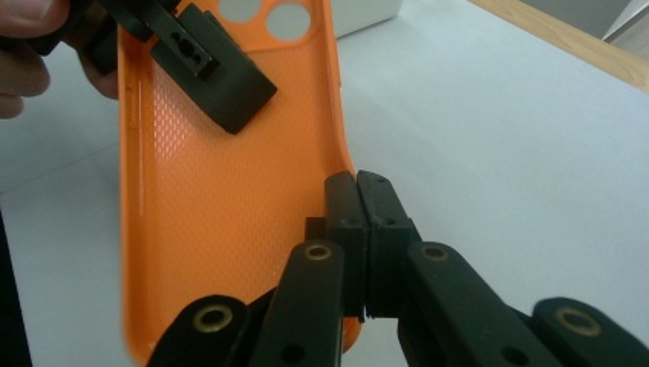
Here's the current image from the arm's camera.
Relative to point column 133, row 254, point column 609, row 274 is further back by 4 inches.
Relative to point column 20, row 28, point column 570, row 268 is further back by 4 inches.
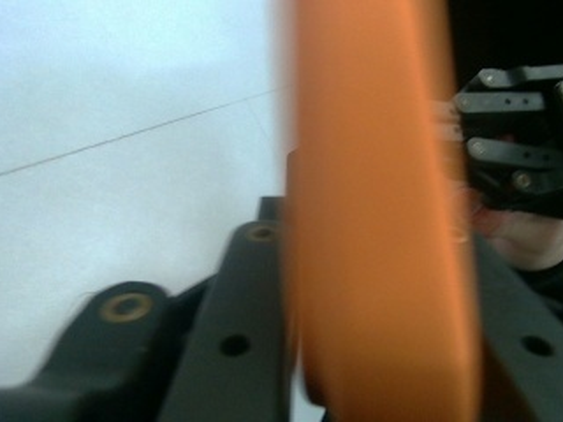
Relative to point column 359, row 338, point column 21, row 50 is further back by 5 inches.
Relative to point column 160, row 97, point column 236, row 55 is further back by 3 inches.
